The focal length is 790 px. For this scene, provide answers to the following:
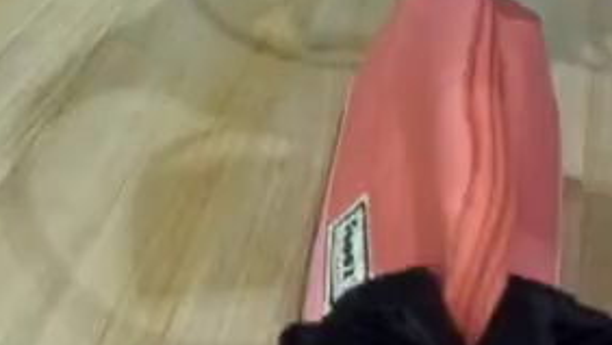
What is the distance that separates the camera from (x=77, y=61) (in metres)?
0.364

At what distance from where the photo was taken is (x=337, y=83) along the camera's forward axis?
0.375m

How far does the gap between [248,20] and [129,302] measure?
0.177m

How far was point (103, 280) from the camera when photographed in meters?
0.283

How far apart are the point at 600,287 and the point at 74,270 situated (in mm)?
200

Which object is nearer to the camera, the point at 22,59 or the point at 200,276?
the point at 200,276

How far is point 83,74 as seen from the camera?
0.358 m

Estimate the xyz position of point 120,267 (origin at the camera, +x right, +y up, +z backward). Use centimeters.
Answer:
(-6.9, -3.5, -28.8)

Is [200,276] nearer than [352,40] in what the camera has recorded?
Yes

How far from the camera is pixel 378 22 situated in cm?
41.2

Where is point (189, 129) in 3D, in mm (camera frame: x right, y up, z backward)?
(-50, 19, -342)

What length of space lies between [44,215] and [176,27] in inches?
5.15

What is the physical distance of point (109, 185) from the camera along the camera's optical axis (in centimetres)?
31.5

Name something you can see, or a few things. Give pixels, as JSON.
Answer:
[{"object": "fabric", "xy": [415, 159]}]

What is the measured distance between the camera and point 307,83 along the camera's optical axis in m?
0.373

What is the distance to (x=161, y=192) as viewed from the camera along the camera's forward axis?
1.035ft

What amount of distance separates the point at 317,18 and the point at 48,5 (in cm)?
13.4

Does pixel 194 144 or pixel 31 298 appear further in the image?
pixel 194 144
